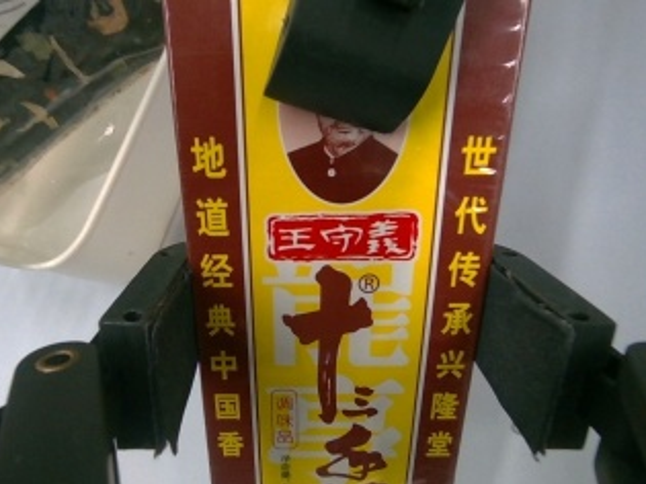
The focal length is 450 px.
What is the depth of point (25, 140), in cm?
20.2
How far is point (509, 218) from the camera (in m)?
0.155
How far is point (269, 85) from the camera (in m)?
0.064
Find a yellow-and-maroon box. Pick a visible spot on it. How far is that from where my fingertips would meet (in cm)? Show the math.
Where the fingertips would meet: at (325, 275), depth: about 11.4 cm
Yellow-and-maroon box: at (339, 232), depth: about 7.9 cm
Forward = object depth - fingertip depth = 7.9 - 11.4 = -3.5 cm
Right of the fingertips: about 0.0 cm
Down from the fingertips: about -1.0 cm
Straight-line distance = sqrt(forward^2 + right^2 + down^2) = sqrt((-3.5)^2 + 0.0^2 + (-1.0)^2) = 3.6 cm
